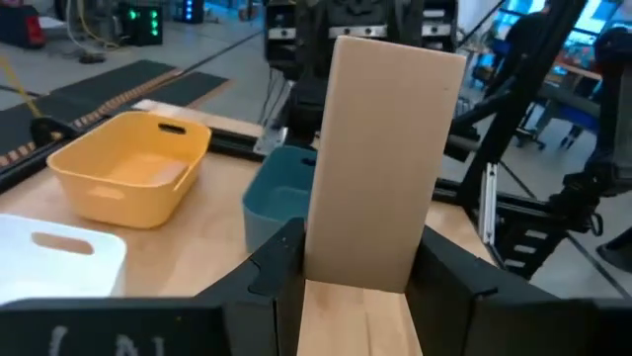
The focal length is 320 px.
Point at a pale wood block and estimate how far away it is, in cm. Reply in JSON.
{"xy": [393, 80], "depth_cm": 7.4}
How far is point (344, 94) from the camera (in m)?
0.076
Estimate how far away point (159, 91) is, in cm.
290.8
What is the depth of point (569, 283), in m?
1.845
